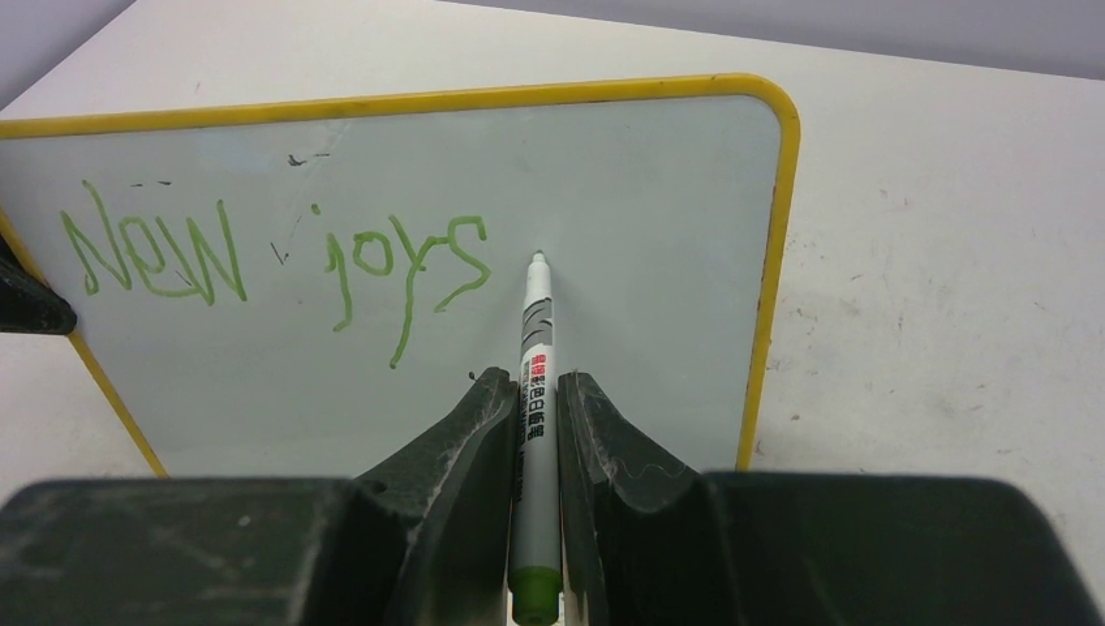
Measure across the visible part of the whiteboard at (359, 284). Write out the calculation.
Actual size ≈ 29.2 cm
Edge pixels: (63, 295), (777, 270)
Apparent size = sqrt((777 - 63)^2 + (295 - 270)^2) = 714 px
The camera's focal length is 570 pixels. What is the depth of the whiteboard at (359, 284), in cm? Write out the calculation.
Depth = focal length * actual size / apparent size = 570 * 29.2 / 714 = 23.3 cm
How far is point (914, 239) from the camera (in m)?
0.38
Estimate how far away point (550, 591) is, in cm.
9.1
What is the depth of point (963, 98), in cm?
45.6
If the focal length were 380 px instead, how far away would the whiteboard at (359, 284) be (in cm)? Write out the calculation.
Depth = focal length * actual size / apparent size = 380 * 29.2 / 714 = 15.5 cm
